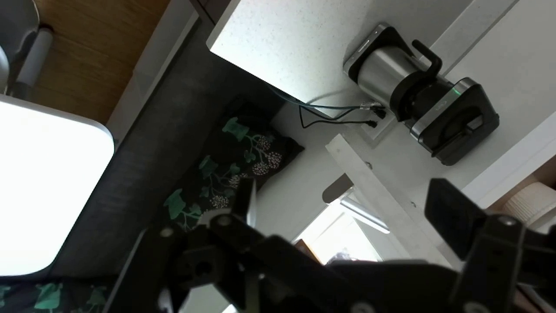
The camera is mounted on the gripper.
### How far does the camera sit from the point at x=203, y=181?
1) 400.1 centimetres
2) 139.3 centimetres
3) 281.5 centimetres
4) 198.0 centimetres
2) 139.3 centimetres

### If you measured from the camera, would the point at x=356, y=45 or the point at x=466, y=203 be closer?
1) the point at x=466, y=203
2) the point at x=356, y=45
1) the point at x=466, y=203

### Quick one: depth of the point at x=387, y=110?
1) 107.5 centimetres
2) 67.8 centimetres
1) 107.5 centimetres

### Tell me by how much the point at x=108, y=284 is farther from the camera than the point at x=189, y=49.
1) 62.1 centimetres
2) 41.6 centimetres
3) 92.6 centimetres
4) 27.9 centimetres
1) 62.1 centimetres

